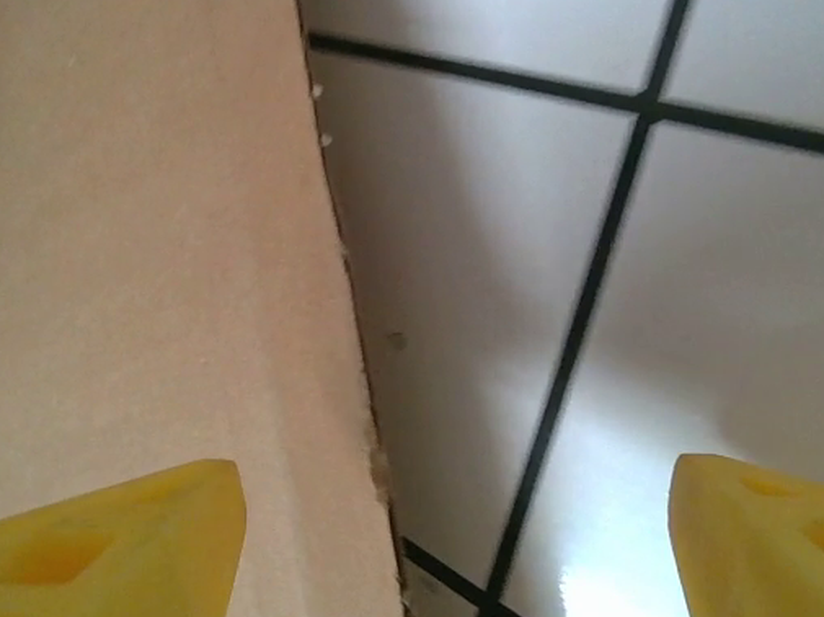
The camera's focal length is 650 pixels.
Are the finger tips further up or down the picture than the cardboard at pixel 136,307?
The finger tips are further down in the picture.
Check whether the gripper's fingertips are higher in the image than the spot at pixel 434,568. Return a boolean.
True.
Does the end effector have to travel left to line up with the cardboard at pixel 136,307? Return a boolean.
True
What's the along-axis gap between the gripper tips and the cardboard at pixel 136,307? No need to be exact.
About 9cm along the axis.
